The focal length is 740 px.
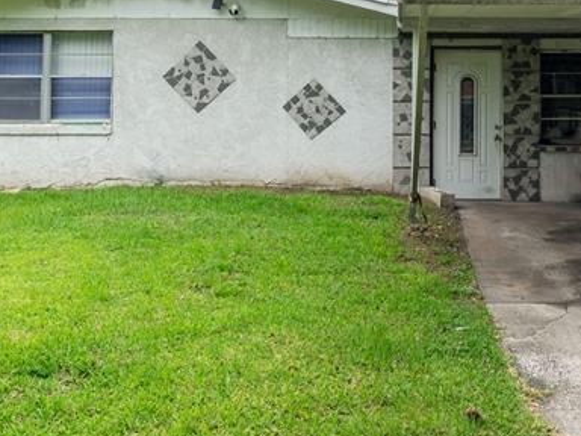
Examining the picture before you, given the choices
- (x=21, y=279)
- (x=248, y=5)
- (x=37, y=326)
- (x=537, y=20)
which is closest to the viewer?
(x=37, y=326)

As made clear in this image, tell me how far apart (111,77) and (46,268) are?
475cm

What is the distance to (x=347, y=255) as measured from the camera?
6.17m

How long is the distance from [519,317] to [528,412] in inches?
61.3

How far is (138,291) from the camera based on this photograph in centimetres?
522

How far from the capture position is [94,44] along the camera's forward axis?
10090 mm

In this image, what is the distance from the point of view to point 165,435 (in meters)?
3.16

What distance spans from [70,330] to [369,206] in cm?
451

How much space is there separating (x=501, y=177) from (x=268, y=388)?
723 cm

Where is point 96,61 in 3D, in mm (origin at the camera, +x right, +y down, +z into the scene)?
(-2477, -2081, 10096)

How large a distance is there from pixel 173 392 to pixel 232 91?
21.7ft

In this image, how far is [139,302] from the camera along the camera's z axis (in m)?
4.96

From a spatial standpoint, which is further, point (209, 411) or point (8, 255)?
point (8, 255)

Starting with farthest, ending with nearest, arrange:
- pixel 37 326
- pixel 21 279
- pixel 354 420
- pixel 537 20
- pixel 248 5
pixel 248 5 > pixel 537 20 > pixel 21 279 > pixel 37 326 > pixel 354 420

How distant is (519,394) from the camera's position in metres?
3.44

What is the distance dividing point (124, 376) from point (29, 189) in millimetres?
6860

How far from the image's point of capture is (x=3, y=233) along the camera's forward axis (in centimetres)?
718

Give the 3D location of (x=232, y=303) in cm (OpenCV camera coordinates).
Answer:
(-34, 54, 492)

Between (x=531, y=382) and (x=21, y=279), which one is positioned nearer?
(x=531, y=382)

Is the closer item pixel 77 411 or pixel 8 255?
pixel 77 411

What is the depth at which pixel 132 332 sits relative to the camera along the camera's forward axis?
4.37m

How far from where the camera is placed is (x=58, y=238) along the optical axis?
693 centimetres

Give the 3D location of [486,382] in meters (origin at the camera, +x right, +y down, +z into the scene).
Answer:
(0.96, 0.80, 3.55)
